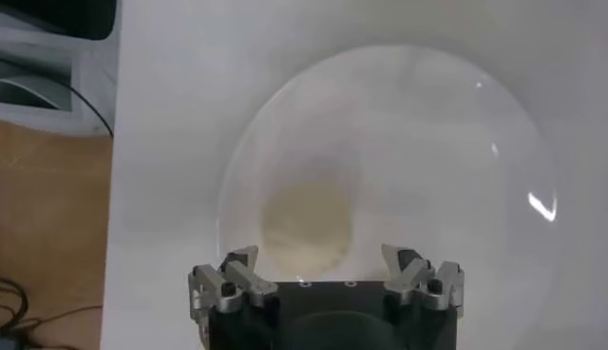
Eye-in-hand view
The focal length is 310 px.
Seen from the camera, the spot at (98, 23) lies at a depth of 28 inches.
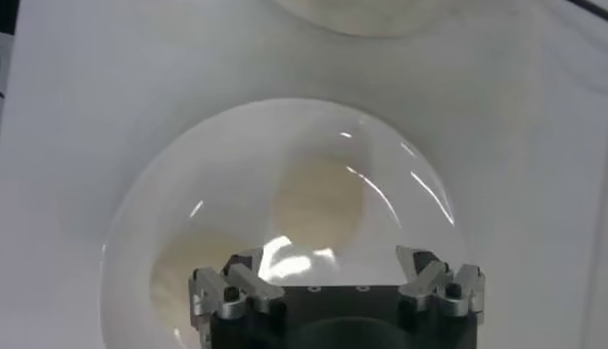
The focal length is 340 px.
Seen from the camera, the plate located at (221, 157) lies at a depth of 11 inches.
